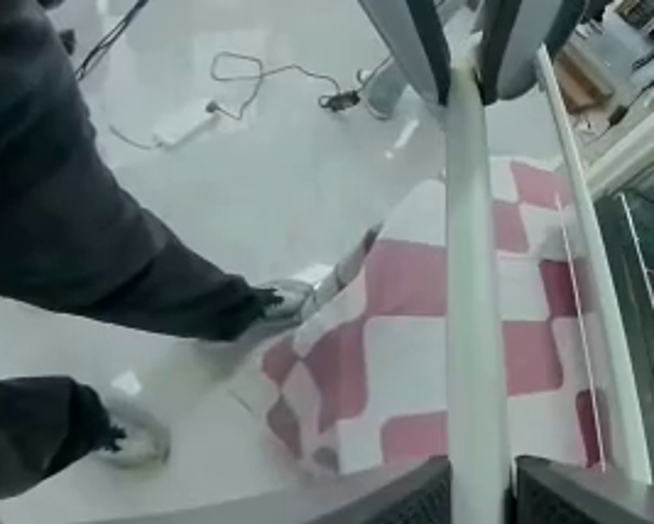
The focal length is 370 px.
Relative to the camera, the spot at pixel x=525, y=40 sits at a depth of five inches.
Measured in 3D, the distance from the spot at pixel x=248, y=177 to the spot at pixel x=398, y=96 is twenty-six inches.
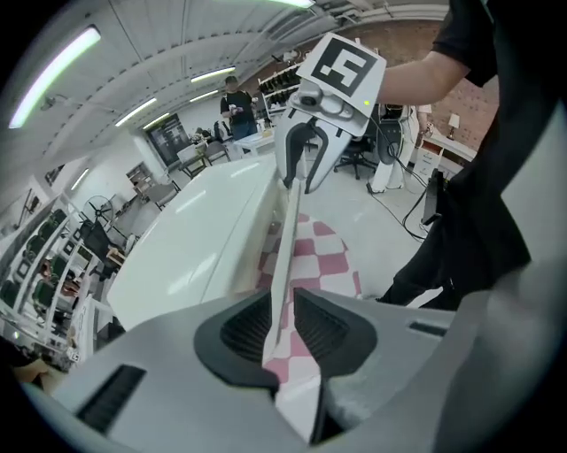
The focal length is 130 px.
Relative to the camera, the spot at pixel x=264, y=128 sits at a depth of fifty-seven inches.
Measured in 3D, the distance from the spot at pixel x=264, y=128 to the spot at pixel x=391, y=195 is seventy-one inches.
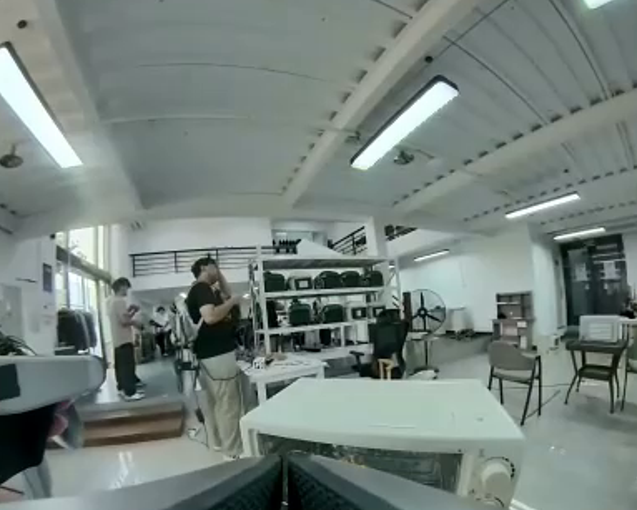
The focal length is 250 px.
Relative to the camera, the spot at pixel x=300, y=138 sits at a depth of one hundred one inches.
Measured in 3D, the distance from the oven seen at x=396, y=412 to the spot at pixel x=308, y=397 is seven inches.
